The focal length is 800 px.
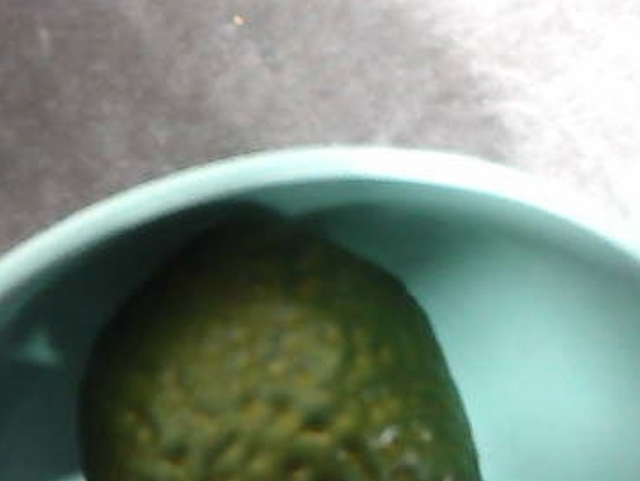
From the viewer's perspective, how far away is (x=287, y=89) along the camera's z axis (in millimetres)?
134

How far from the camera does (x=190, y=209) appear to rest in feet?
0.316

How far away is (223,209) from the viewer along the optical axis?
98mm

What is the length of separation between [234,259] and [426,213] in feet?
0.116

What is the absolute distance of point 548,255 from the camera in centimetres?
12.7

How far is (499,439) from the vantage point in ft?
0.444

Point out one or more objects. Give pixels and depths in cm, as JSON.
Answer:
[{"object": "dark green avocado", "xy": [285, 469], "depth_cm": 7.9}]

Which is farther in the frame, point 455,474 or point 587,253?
point 587,253

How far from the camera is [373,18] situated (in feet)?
0.444

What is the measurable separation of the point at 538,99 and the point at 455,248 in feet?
0.115

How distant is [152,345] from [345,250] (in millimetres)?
26

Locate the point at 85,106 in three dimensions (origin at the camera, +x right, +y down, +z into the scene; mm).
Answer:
(-37, -21, 128)

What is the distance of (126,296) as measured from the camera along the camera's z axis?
0.097 metres

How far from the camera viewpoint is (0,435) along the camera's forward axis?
0.337 feet

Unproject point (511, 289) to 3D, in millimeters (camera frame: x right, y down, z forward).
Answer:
(31, 8, 129)

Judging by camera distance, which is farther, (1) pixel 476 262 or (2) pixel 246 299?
(1) pixel 476 262

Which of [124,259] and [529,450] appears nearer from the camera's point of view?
[124,259]

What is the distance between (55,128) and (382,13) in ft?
0.183
